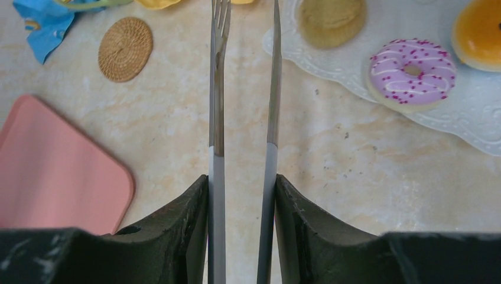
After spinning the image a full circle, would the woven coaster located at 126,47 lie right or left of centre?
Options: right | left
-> left
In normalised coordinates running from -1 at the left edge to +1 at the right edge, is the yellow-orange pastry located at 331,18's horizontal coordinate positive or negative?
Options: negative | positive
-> positive
